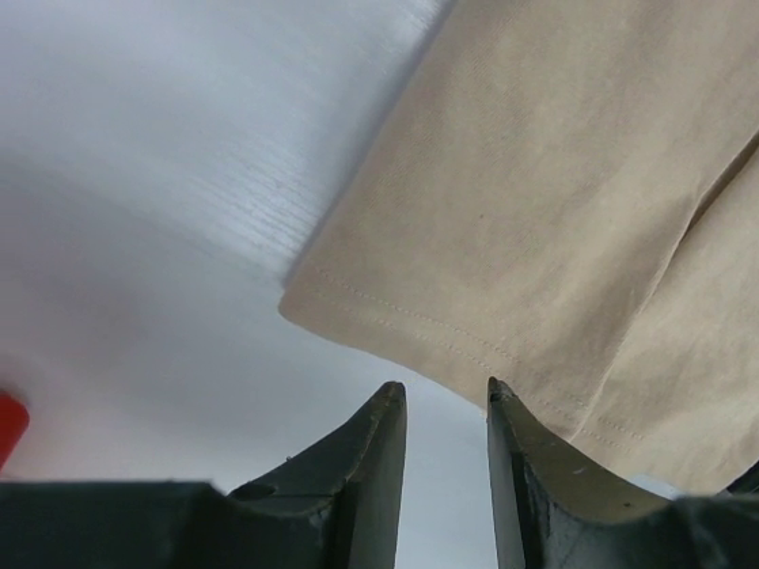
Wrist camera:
Operator: If we only count the gripper's forward direction, how far is the tan cloth located at (503, 236) from the fingertips in millimetres? Reply in plain English.
Robot: Measured along the approach axis, the fingertips are short of the tan cloth located at (503, 236) by 55 mm.
Operator: For alignment with the tan cloth located at (503, 236), is a left correction of the hand required? Write 1 for yes and 0 for no.
Robot: 0
